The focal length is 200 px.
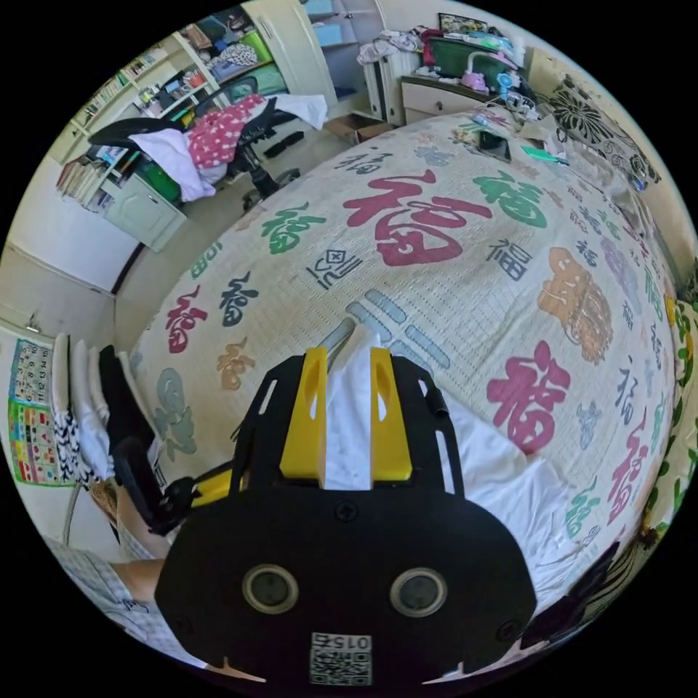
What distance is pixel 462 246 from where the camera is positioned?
223 millimetres

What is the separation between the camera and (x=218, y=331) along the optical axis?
268 millimetres

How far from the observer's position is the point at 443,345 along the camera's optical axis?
0.678ft

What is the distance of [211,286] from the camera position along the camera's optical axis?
0.29m

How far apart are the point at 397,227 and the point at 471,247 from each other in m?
0.10

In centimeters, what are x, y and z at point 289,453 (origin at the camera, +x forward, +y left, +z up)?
(6.4, 2.1, -3.4)

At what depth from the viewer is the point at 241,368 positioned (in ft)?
0.81

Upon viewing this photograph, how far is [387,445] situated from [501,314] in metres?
0.23

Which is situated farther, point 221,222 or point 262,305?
point 221,222

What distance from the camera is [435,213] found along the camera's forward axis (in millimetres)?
243

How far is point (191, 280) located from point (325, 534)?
0.45 m

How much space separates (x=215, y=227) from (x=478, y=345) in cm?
154.4

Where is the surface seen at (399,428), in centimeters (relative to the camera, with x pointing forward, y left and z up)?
(7.3, -1.9, -2.7)

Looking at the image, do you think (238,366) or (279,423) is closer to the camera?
(279,423)

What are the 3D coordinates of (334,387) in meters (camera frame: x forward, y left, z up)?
(0.218, 0.016, -0.034)

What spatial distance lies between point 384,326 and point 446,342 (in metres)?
0.07

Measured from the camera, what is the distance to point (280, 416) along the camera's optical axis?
77 mm

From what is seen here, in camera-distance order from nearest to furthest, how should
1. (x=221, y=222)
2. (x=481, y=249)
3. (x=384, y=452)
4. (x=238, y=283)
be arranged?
(x=384, y=452)
(x=481, y=249)
(x=238, y=283)
(x=221, y=222)

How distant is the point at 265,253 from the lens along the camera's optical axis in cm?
28.2

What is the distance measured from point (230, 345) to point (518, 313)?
378 millimetres

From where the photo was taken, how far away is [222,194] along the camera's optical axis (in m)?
1.11

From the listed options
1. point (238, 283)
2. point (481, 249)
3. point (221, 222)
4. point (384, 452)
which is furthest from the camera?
point (221, 222)

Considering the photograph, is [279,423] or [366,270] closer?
[279,423]
